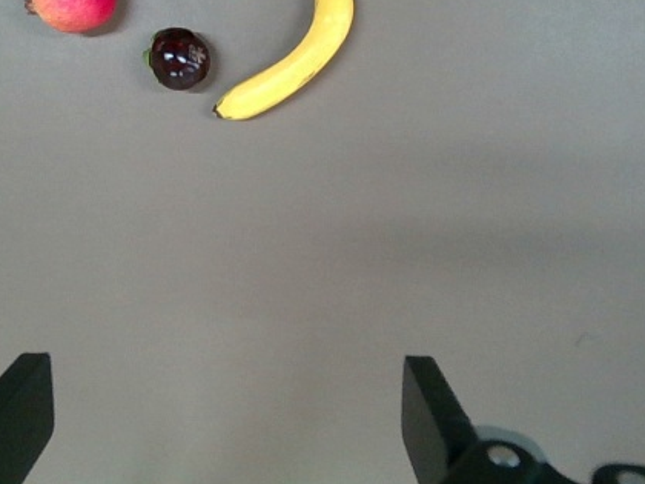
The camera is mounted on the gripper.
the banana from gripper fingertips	440 mm
